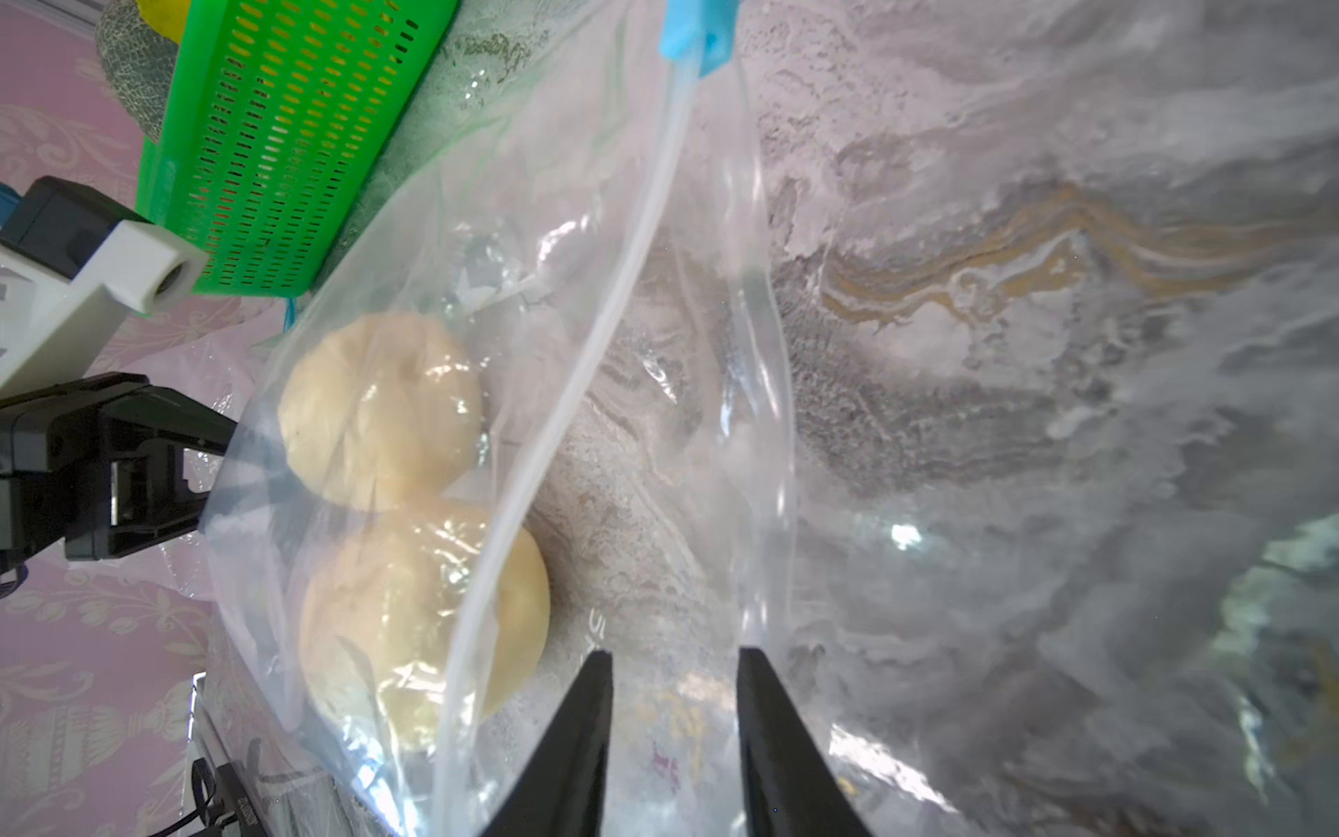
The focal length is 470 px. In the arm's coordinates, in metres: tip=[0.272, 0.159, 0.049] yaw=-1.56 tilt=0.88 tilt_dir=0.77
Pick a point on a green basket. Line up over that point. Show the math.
Green basket: at (295, 77)
Where the gripper would land: (768, 630)
Error right in the image ≈ -0.237 m
Error up in the image ≈ 0.236 m
Image right, in the arm's axes = (cos(yaw), sin(yaw)) = (cos(-1.56), sin(-1.56)) = (0.011, -1.000)
Image up, in the arm's axes = (-sin(yaw), cos(yaw)) = (1.000, 0.011)
Move = error right × image right + error up × image up = -0.237 × (0.011, -1.000) + 0.236 × (1.000, 0.011) = (0.233, 0.240) m
Target = tip + move = (0.272, 0.159) + (0.233, 0.240) = (0.505, 0.399) m
Length of the move = √(0.233² + 0.240²) = 0.334 m
Lined up before the move (within 0.02 m)? 0.334 ≥ 0.02, so no
